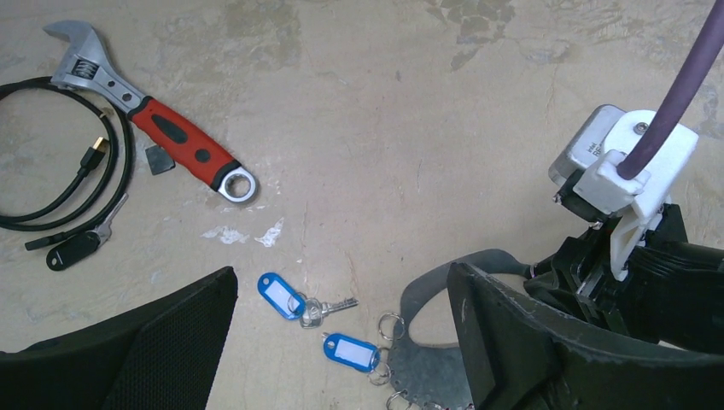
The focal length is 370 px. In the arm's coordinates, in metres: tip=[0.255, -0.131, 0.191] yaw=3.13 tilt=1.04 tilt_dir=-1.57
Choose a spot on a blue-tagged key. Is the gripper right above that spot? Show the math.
Blue-tagged key: pixel (277, 292)
Where the gripper would land: (360, 276)
Error right in the image ≈ -0.071 m
Error up in the image ≈ -0.014 m
Image right, in the arm's axes = (cos(yaw), sin(yaw)) = (cos(3.13), sin(3.13)) = (-1.000, 0.012)
Image up, in the arm's axes = (-sin(yaw), cos(yaw)) = (-0.012, -1.000)
Move = error right * image right + error up * image up = -0.071 * (-1.000, 0.012) + (-0.014) * (-0.012, -1.000) = (0.071, 0.013) m
New position = tip + move = (0.255, -0.131) + (0.071, 0.013) = (0.326, -0.118) m
Length of the move = sqrt(0.071^2 + 0.013^2) = 0.072 m
Lined up (within 0.02 m)? 0.072 >= 0.02, so no
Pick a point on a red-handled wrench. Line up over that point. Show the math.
Red-handled wrench: pixel (86, 72)
Where the gripper would land: (360, 276)
Error right in the image ≈ -0.256 m
Error up in the image ≈ 0.184 m
Image right, in the arm's axes = (cos(yaw), sin(yaw)) = (cos(3.13), sin(3.13)) = (-1.000, 0.012)
Image up, in the arm's axes = (-sin(yaw), cos(yaw)) = (-0.012, -1.000)
Move = error right * image right + error up * image up = -0.256 * (-1.000, 0.012) + 0.184 * (-0.012, -1.000) = (0.254, -0.187) m
New position = tip + move = (0.255, -0.131) + (0.254, -0.187) = (0.509, -0.318) m
Length of the move = sqrt(0.254^2 + (-0.187)^2) = 0.315 m
Already lined up (within 0.02 m)? 0.315 >= 0.02, so no
